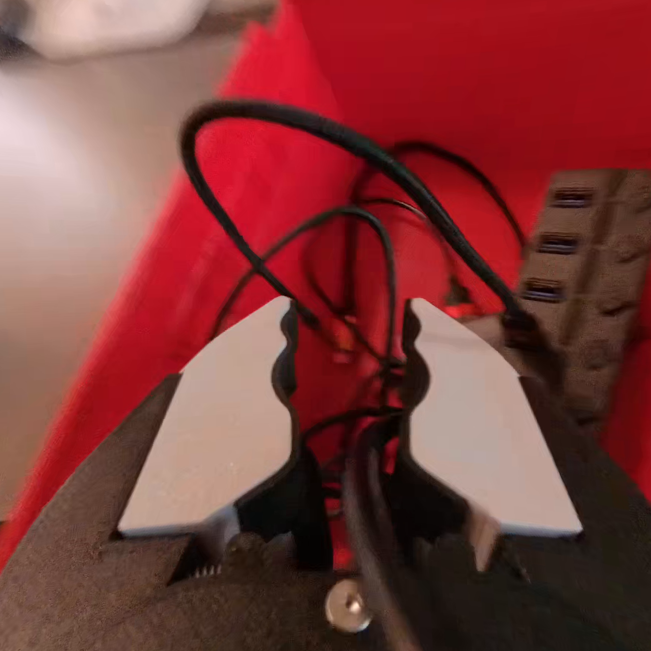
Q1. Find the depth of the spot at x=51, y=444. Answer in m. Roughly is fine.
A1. The depth is 0.14 m.

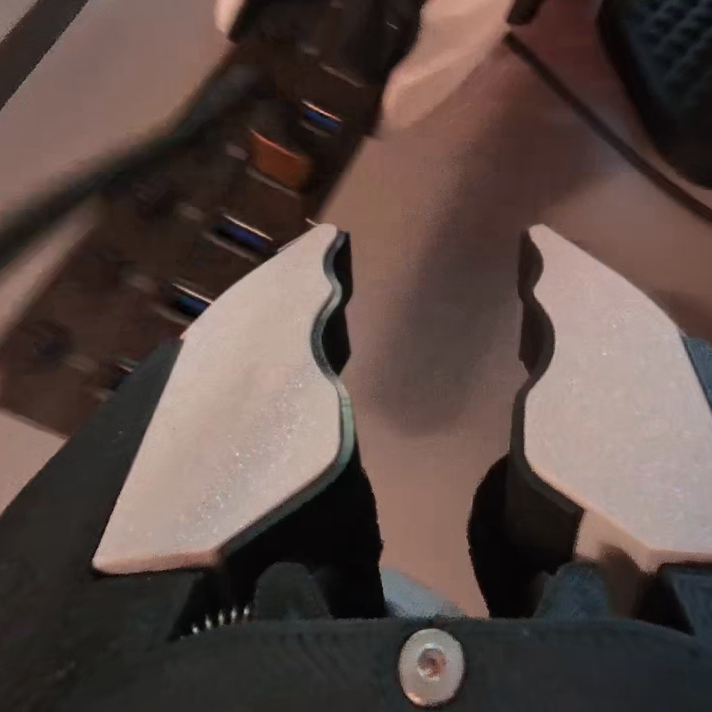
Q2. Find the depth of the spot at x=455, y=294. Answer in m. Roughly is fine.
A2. The depth is 0.26 m.

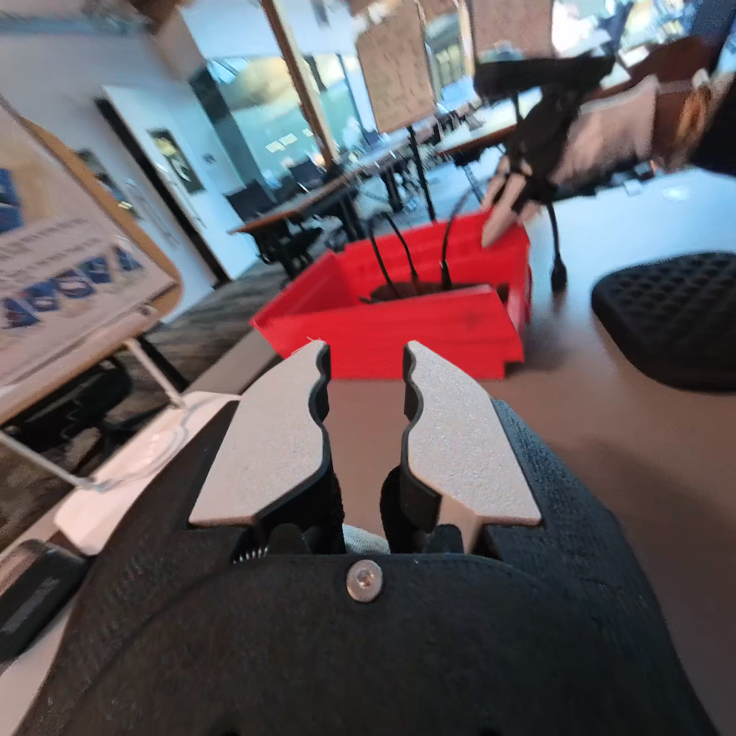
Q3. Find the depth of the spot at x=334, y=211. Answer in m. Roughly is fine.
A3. The depth is 3.39 m.

